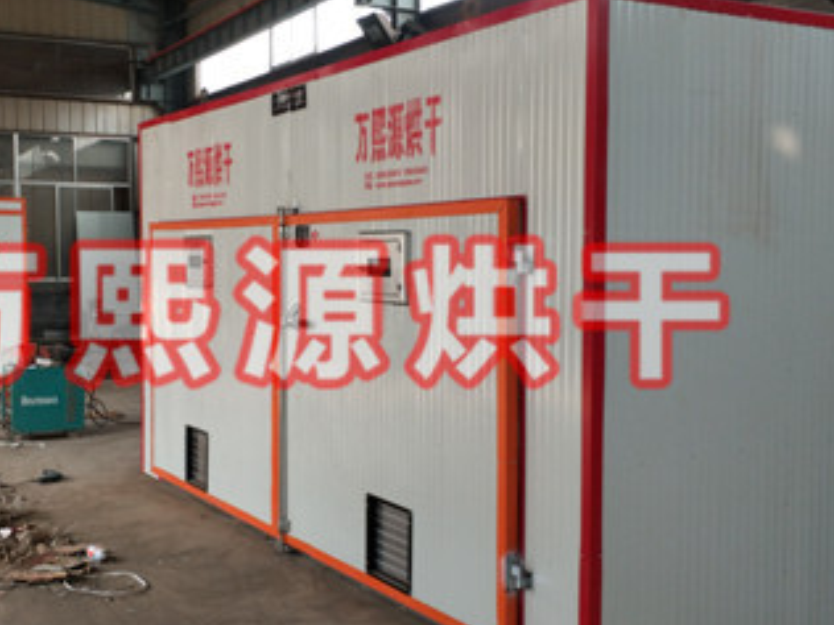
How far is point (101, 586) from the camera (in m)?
4.718
